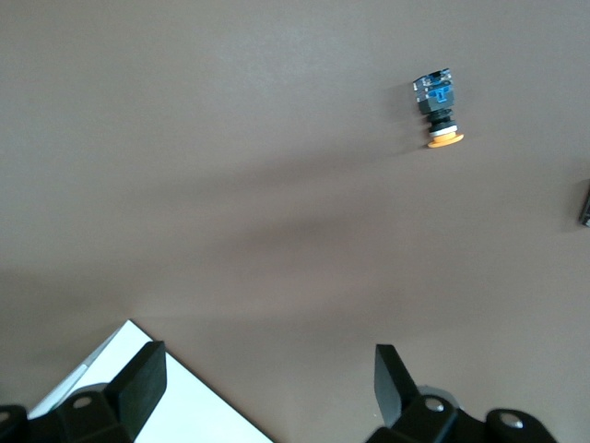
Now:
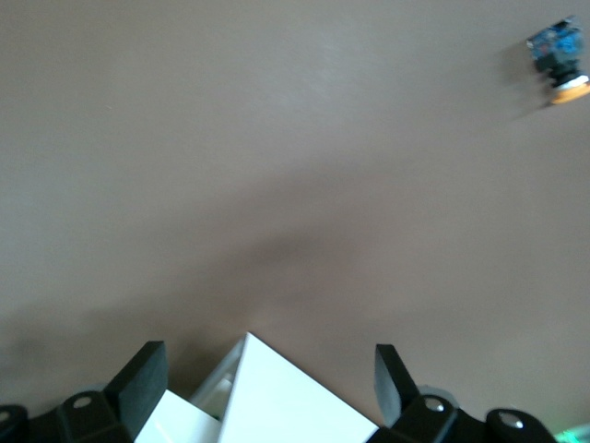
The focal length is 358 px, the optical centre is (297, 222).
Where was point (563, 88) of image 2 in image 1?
[437, 134]
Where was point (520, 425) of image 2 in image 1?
on the gripper
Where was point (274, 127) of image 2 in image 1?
[163, 128]
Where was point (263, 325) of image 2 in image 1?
[143, 314]
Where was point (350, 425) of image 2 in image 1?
[213, 418]
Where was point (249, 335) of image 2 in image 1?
[127, 322]
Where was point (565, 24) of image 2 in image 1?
[440, 75]
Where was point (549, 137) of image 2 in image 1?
[427, 176]
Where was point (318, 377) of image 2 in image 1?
[194, 368]
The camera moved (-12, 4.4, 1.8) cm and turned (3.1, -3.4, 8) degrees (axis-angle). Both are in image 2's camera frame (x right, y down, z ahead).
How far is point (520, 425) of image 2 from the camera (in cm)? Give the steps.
Same point in image 1: it moves with the camera, so can't triangulate
Estimated depth ≈ 9.3 cm
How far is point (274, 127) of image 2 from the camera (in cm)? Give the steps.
Same point in image 1: (163, 128)
Lens distortion: small
Without the rotation = (163, 128) rotated by (-3.1, 3.4, -8) degrees = (178, 167)
Shift in x = 178 - 274 = -96 px
Pixels from centre = 178 - 297 = -119 px
Depth = (focal length · move right - pixels from centre · move ahead) / shift = (358 · (-12) - (-119) · 1.8) / (-96) = (-4296 - (-214.2)) / (-96) = -4081.8 / (-96) = 42.5 cm
